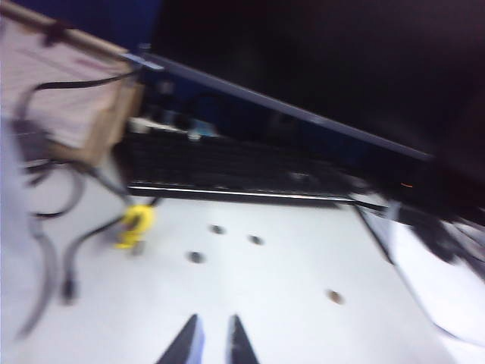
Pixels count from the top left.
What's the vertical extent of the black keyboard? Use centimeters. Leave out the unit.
4.9
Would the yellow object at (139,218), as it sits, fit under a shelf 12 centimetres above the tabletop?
Yes.
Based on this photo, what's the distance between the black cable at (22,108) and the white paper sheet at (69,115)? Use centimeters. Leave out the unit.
5.3
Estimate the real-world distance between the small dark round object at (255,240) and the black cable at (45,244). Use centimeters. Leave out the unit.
24.9
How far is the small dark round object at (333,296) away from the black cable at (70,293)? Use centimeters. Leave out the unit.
30.1
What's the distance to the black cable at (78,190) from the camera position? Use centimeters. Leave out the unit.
40.8
